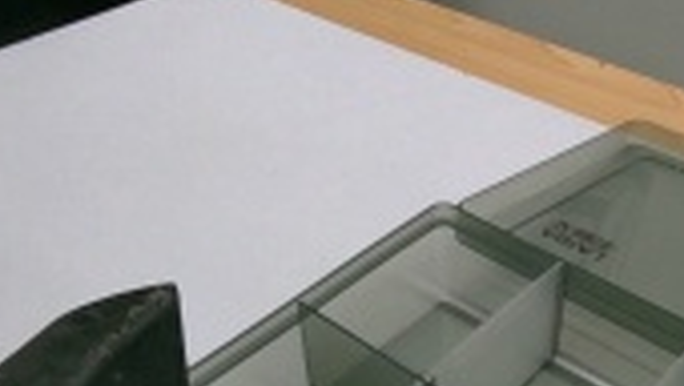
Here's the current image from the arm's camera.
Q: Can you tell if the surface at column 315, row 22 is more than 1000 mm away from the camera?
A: Nope
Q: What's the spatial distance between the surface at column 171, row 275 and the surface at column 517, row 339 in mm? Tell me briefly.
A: Estimated: 139 mm.
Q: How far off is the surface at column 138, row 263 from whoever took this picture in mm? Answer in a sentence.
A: The surface at column 138, row 263 sits about 340 mm away.
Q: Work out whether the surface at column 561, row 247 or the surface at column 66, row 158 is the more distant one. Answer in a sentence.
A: The surface at column 66, row 158, it's more distant.
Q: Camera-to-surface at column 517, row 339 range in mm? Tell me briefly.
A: Approximately 254 mm.
